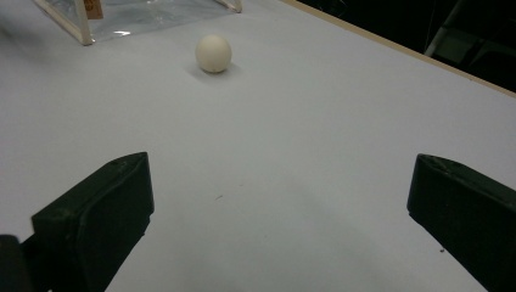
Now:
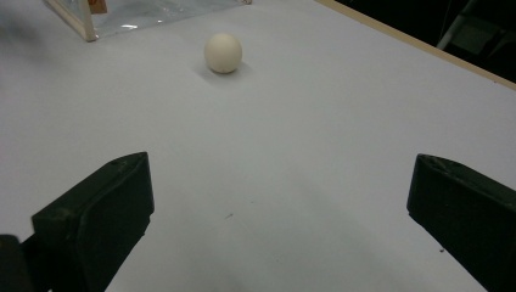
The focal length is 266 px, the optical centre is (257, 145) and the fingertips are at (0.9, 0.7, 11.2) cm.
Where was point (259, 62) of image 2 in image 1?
[249, 64]
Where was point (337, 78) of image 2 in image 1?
[326, 79]
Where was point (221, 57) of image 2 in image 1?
[211, 57]
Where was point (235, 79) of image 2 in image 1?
[226, 79]
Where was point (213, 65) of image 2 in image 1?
[204, 65]
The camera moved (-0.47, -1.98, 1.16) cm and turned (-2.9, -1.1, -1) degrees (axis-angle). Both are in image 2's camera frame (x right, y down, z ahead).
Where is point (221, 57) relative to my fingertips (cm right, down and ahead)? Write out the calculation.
Same point in image 1: (211, 57)
Lens distortion: small
Without the rotation = (211, 57) rotated by (2.9, 1.1, 1) degrees = (217, 41)
Shift in y = 41 - 57 = -16 px
Pixels from centre = 41 - 145 = -104 px
Depth = (focal length * move down - pixels from centre * move ahead) / shift = (266 * (-1.98) - (-104) * 1.16) / (-16) = (-526.68 - (-120.64)) / (-16) = -406.04 / (-16) = 25.4 cm
Right of the camera = (x - centre x) * depth / focal length = (221 - 257) * 25.4 / 266 = -3.4 cm
Down from the camera = (y - centre y) * depth / focal length = (57 - 145) * 25.4 / 266 = -8.4 cm
From the fingertips = (right, down, depth) - fingertips = (-3.4, -8.4, 25.4) - (0.9, 0.7, 11.2) = (-4.3, -9.1, 14.2) cm
Between the fingers? no
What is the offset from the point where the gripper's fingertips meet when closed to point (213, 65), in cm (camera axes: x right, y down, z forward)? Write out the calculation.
Same point in image 1: (204, 65)
Lens distortion: small
Without the rotation = (204, 65) rotated by (2.9, 1.1, 1) degrees = (210, 50)
Shift in y = 50 - 65 = -15 px
Pixels from centre = 50 - 145 = -95 px
Depth = (focal length * move down - pixels from centre * move ahead) / shift = (266 * (-1.98) - (-95) * 1.16) / (-15) = (-526.68 - (-110.2)) / (-15) = -416.48 / (-15) = 27.8 cm
Right of the camera = (x - centre x) * depth / focal length = (213 - 257) * 27.8 / 266 = -4.6 cm
Down from the camera = (y - centre y) * depth / focal length = (65 - 145) * 27.8 / 266 = -8.4 cm
From the fingertips = (right, down, depth) - fingertips = (-4.6, -8.4, 27.8) - (0.9, 0.7, 11.2) = (-5.5, -9.1, 16.6) cm
Between the fingers? no
